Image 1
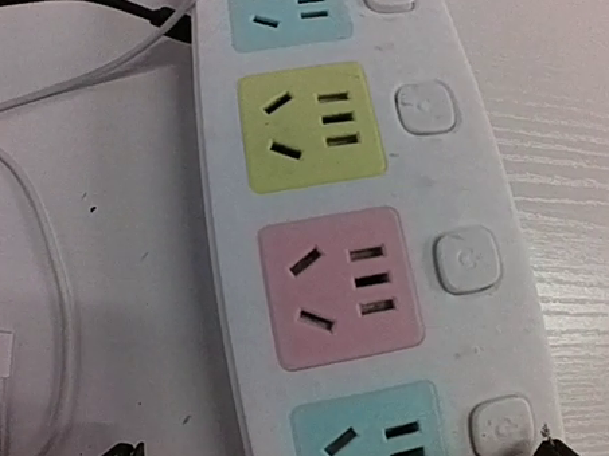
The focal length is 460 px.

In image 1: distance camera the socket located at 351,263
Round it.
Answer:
10 cm
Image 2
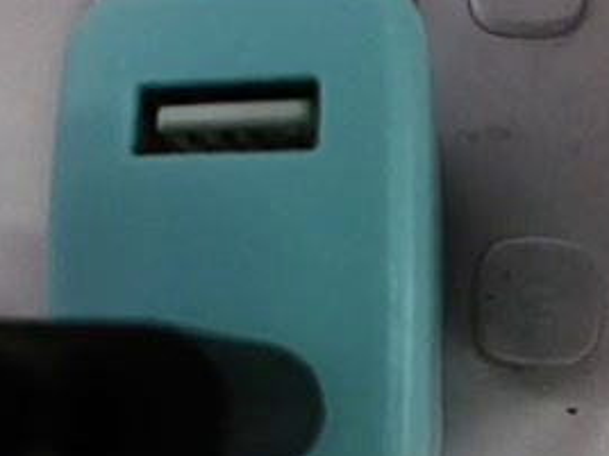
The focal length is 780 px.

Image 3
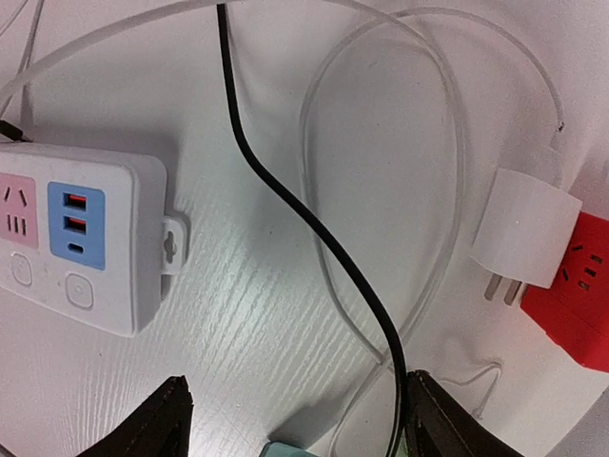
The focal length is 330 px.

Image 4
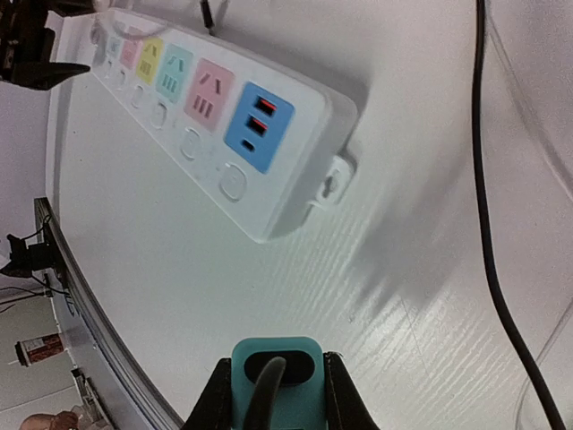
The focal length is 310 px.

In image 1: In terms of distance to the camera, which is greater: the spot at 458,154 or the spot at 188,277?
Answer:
the spot at 188,277
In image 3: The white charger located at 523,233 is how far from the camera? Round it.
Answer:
11 cm
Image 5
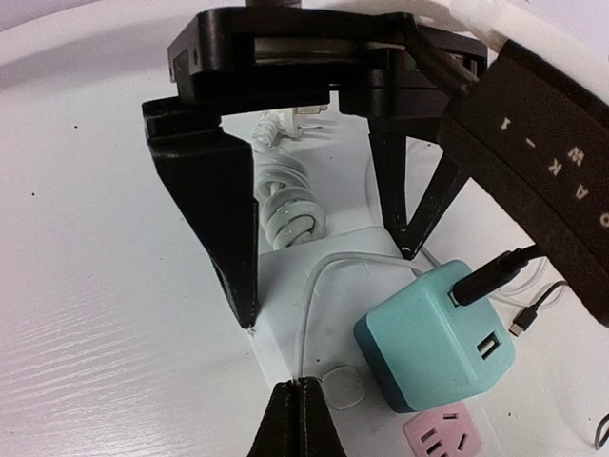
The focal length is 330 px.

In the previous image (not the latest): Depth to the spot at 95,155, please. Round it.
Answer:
36 cm
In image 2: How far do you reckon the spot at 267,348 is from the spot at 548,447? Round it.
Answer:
6 cm
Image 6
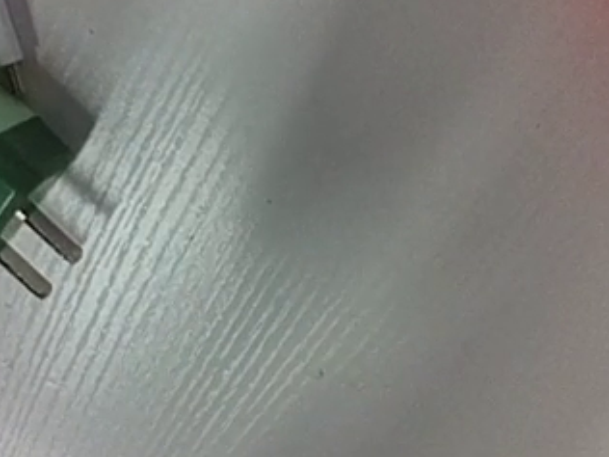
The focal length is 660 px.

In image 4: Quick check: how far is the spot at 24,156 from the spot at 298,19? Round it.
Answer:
79 cm
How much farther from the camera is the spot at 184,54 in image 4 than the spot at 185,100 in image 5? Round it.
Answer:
9 cm
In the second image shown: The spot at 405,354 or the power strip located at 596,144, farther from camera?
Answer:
the power strip located at 596,144
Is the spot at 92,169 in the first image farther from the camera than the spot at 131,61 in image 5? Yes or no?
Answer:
no
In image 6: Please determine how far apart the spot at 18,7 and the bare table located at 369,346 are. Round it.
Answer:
12 cm
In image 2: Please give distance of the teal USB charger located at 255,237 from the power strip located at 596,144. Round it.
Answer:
6 cm
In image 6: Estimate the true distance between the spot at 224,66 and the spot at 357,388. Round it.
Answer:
9 cm
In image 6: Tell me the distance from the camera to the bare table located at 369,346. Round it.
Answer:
16 cm
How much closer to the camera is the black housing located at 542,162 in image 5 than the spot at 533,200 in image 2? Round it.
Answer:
5 cm
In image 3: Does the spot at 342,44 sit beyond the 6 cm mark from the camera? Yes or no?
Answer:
yes
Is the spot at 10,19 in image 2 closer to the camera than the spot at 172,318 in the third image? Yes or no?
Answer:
yes
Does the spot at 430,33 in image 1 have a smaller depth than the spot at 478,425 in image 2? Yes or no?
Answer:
no
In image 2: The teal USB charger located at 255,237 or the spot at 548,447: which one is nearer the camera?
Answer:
the teal USB charger located at 255,237
